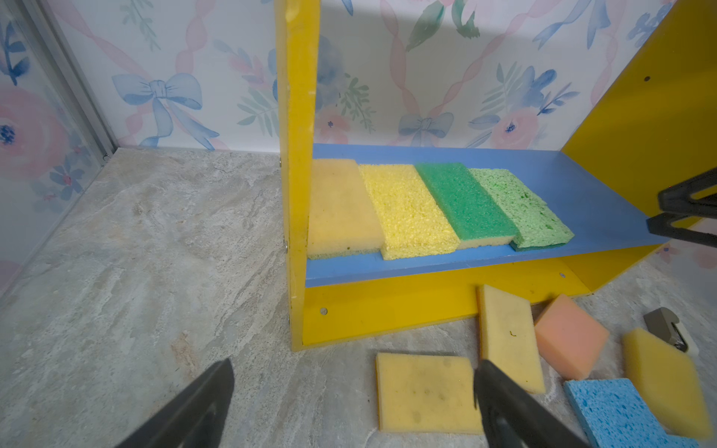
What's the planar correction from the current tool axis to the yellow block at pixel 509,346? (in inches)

right by 8.1 in; down by 7.2 in

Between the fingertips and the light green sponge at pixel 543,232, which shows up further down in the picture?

the fingertips

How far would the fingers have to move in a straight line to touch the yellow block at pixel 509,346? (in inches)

12.6 in

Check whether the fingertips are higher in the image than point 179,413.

yes

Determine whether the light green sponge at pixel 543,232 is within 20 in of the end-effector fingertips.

yes

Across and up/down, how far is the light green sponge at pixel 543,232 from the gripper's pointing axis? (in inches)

right by 8.1 in; down by 1.3 in

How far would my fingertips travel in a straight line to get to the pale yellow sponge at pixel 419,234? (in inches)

6.3 in

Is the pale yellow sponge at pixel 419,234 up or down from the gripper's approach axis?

down

